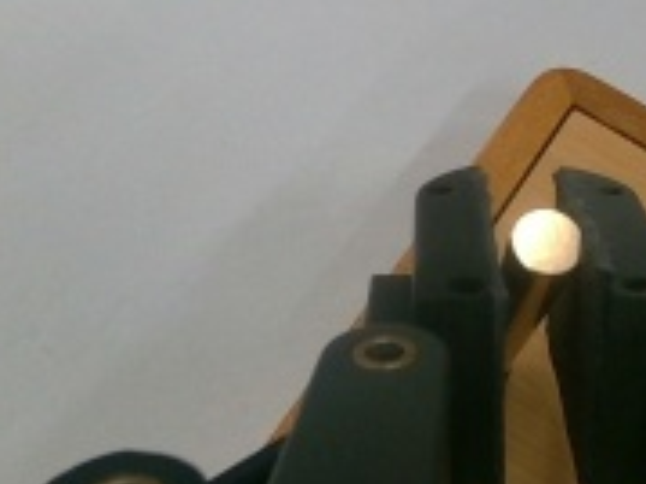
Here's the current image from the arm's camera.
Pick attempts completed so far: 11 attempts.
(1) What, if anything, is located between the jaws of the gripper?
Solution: A rod with a pale round end.
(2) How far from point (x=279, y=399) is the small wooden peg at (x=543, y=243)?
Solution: 5.8 cm
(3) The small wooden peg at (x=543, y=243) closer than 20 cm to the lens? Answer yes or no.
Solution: Yes
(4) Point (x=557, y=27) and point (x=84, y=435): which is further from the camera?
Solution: Point (x=557, y=27)
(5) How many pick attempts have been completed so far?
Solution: A total of 11 attempts have been completed so far.
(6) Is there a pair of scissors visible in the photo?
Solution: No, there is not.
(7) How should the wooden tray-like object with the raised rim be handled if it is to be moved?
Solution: Grip it by the rim and keep it level.
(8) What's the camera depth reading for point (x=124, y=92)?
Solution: 15.7 cm
